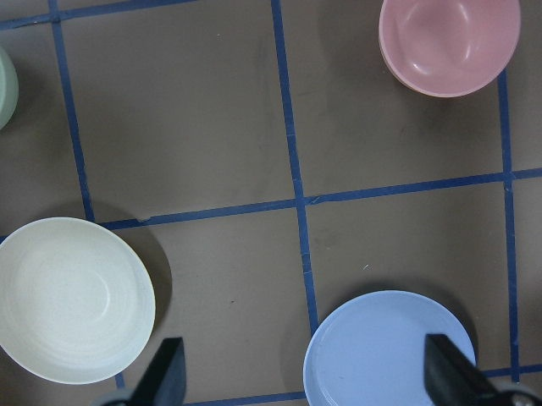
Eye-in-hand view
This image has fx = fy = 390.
[request] Where does the pink plate at pixel (445, 46) lie vertically with respect to the gripper's line of approach, according to the wrist camera?
[reply] Up 8.0 in.
[request] how far forward must the claw go to be level with the blue plate at pixel (364, 359)
[reply] 11.9 in.
[request] Figure out whether the pink plate at pixel (445, 46) lies left or right of the hand.
[reply] Right.
[request] Vertical offset of the blue plate at pixel (364, 359) w.r.t. gripper axis, tool frame.
[reply] Down 6.3 in.
[request] Tell me whether the blue plate at pixel (364, 359) is left or right of the end effector.
[reply] Right.
[request] How far forward must the end effector still travel before its fingertips draw level with the pink plate at pixel (445, 46)?
[reply] 11.1 in.
